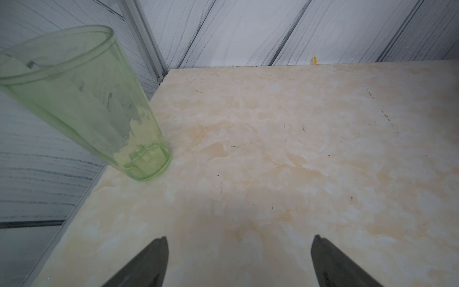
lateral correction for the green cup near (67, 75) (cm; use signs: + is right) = -11
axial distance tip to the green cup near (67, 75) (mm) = 50
